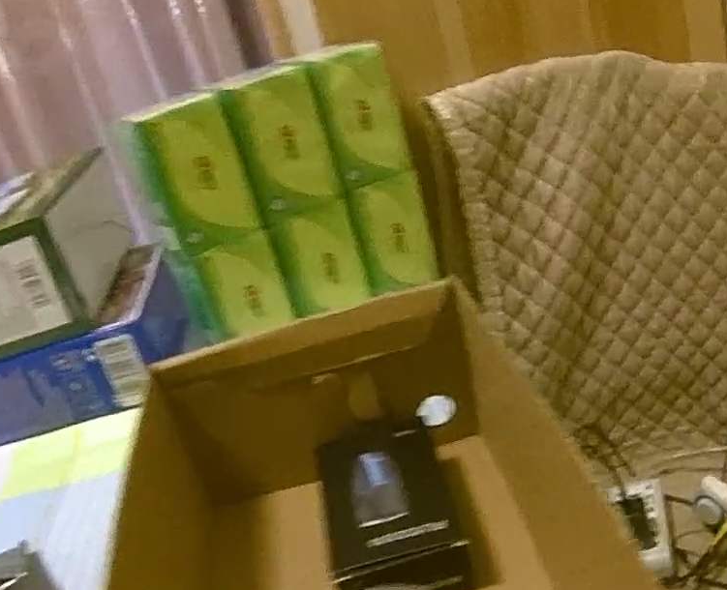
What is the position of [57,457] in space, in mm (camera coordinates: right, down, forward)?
(-292, 149, 638)

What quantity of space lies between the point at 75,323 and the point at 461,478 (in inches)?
15.11

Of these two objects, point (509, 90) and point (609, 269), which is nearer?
point (509, 90)

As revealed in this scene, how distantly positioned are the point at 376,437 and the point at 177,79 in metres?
1.24

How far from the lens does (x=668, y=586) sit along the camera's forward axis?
2.336 feet

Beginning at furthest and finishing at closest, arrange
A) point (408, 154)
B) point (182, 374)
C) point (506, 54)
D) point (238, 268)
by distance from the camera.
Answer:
point (506, 54) → point (408, 154) → point (238, 268) → point (182, 374)

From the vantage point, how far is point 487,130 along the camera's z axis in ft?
2.49

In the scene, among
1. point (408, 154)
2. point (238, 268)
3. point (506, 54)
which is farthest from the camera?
point (506, 54)

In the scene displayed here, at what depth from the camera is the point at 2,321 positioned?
631 millimetres

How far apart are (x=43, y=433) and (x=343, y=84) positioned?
45.5cm

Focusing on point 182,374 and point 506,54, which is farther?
point 506,54

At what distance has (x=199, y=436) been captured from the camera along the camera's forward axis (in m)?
0.49

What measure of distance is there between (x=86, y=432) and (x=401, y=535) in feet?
1.31

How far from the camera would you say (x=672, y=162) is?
31.34 inches

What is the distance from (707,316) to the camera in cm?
85.7

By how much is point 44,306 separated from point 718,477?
32.03 inches

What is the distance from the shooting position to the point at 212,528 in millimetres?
487

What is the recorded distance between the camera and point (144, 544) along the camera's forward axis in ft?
1.15

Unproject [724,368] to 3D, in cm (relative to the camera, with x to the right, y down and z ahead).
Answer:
(48.1, 7.6, 87.9)

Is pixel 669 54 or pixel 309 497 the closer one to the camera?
pixel 309 497

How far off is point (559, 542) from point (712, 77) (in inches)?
26.23

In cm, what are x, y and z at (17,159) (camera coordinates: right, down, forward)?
(-78.4, -34.9, 154.2)

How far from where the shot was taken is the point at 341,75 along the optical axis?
661 millimetres
